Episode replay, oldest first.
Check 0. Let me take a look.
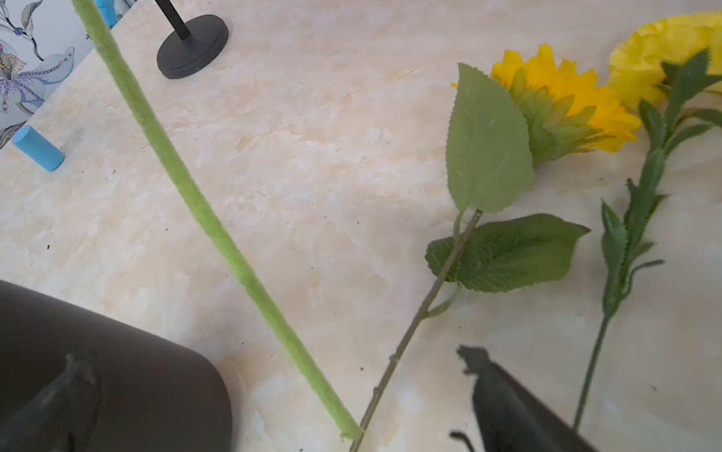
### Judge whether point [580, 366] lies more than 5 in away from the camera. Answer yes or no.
Yes

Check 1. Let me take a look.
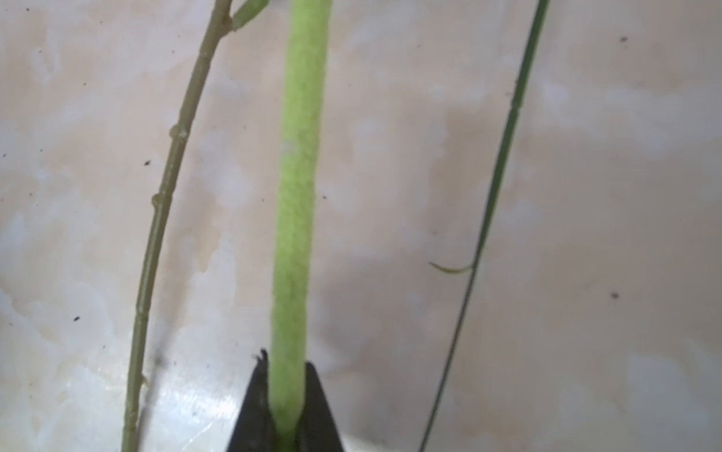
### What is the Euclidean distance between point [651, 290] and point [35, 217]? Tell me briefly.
The distance of point [651, 290] from point [35, 217] is about 7.3 in.

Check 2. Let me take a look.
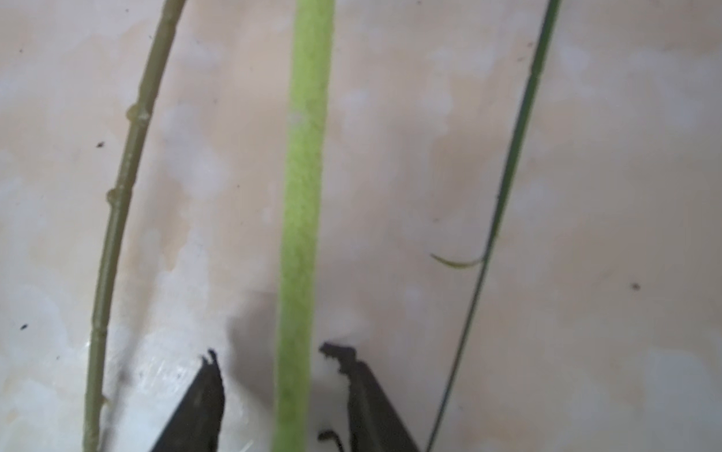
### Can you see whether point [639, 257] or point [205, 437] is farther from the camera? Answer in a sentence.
Out of point [639, 257] and point [205, 437], the one further from the camera is point [639, 257].

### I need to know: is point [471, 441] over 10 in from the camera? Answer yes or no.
No

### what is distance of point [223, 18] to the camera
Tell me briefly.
The depth at point [223, 18] is 3.6 in.

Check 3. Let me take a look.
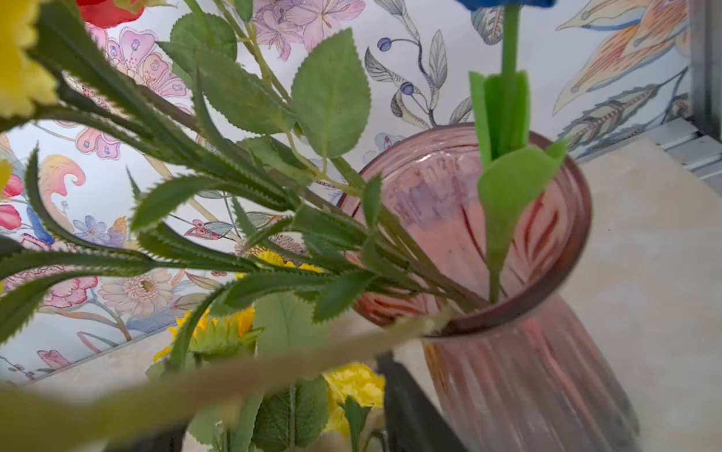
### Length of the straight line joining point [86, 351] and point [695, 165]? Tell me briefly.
distance from point [86, 351] to point [695, 165] is roughly 31.2 in

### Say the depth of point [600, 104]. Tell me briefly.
The camera's distance to point [600, 104] comes out to 16.2 in.

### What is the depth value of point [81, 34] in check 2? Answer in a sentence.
Seen from the camera, point [81, 34] in check 2 lies at a depth of 3.5 in.

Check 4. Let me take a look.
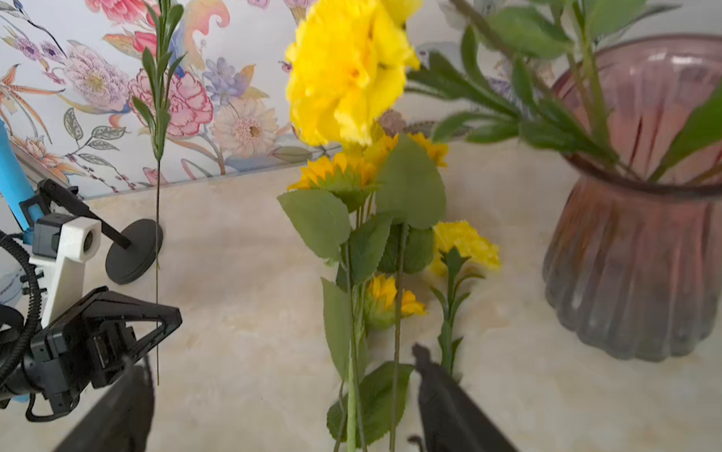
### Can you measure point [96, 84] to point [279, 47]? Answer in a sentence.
A straight line from point [96, 84] to point [279, 47] would be 12.5 in long.

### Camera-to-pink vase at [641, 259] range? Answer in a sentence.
The photo places the pink vase at [641, 259] at a depth of 11.1 in.

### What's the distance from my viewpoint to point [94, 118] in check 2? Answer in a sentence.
From the lens, point [94, 118] in check 2 is about 3.7 in away.

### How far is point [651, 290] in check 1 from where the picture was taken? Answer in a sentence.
Looking through the camera, point [651, 290] in check 1 is about 4.6 in away.

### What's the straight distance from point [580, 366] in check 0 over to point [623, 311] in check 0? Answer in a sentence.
From point [580, 366] in check 0 to point [623, 311] in check 0 it is 1.5 in.

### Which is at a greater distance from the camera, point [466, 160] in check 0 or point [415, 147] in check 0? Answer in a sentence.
Of the two, point [466, 160] in check 0 and point [415, 147] in check 0, the farther is point [415, 147] in check 0.

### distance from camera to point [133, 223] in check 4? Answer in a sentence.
The distance from the camera to point [133, 223] in check 4 is 25.5 in.

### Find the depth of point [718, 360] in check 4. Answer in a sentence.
Measured from the camera, point [718, 360] in check 4 is 14.0 in away.

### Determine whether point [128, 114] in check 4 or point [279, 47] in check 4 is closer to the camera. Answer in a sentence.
Between point [128, 114] in check 4 and point [279, 47] in check 4, the one that comes first in depth is point [279, 47] in check 4.

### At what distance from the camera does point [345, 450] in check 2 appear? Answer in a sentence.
The range from the camera to point [345, 450] in check 2 is 4.3 in.

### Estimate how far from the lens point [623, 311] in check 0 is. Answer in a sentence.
The z-distance from the camera to point [623, 311] in check 0 is 9.7 in.

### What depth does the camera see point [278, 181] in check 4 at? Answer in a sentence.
In camera coordinates, point [278, 181] in check 4 has a depth of 23.7 in.

